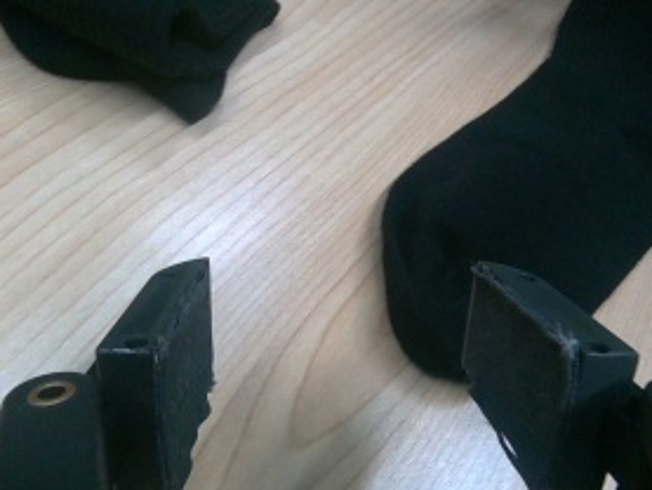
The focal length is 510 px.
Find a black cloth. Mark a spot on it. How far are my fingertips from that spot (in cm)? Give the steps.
Where the fingertips would meet: pixel (337, 317), depth: about 11.4 cm
Black cloth: pixel (551, 189), depth: about 17.8 cm
Forward = object depth - fingertip depth = 17.8 - 11.4 = 6.4 cm
Right of the fingertips: about 8.0 cm
Down from the fingertips: about -4.0 cm
Distance = sqrt(forward^2 + right^2 + down^2) = sqrt(6.4^2 + 8.0^2 + (-4.0)^2) = 11.0 cm
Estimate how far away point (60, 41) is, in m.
0.163
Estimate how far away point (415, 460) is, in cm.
12.2
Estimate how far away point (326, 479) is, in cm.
11.5
